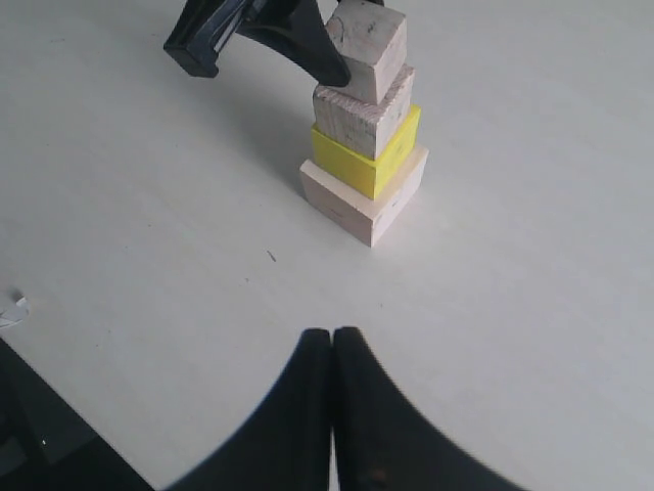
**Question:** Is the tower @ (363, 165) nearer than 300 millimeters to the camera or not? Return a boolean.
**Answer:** false

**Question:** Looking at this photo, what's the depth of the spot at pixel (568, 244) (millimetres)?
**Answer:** approximately 474 millimeters

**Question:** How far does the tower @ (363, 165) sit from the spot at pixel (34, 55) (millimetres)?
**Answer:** approximately 468 millimeters

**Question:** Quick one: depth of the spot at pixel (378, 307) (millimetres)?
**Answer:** approximately 468 millimeters

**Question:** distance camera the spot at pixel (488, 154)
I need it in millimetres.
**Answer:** approximately 514 millimeters

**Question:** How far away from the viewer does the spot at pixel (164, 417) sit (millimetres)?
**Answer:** approximately 450 millimeters

